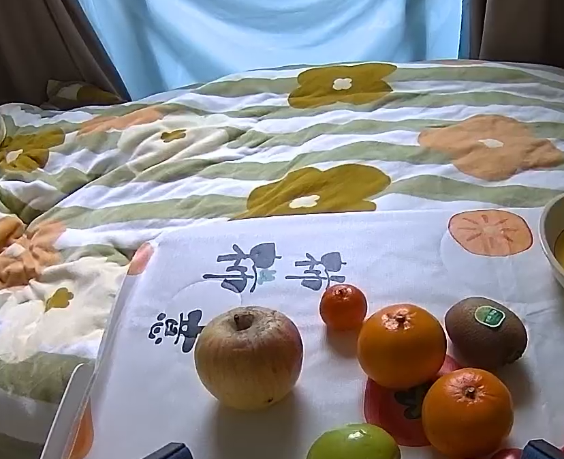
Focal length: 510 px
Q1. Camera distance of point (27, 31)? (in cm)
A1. 155.9

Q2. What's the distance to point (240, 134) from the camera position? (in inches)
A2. 46.8

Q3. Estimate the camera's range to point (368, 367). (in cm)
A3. 32.9

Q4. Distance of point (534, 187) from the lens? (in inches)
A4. 33.1

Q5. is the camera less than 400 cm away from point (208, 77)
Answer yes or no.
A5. yes

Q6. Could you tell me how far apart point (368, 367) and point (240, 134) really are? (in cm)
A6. 93.1

